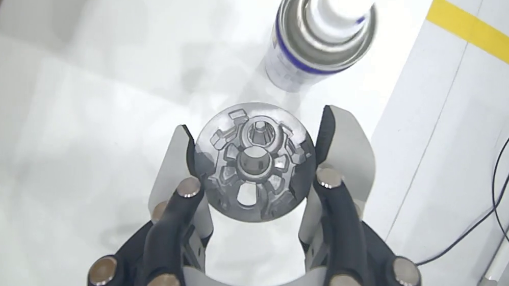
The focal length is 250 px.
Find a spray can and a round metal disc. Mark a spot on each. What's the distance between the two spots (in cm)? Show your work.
Spray can: pixel (324, 29), depth ≈ 9.7 cm
Round metal disc: pixel (254, 154), depth ≈ 11.1 cm
Difference across the image ≈ 5.9 cm
Depth difference = 11.1 - 9.7 = 1.4 cm
Total distance = √(difference across the image² + depth difference²) = √(5.9² + 1.4²) = 6.1 cm
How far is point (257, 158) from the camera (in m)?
0.111
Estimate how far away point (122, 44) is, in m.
0.199
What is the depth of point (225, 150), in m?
0.112
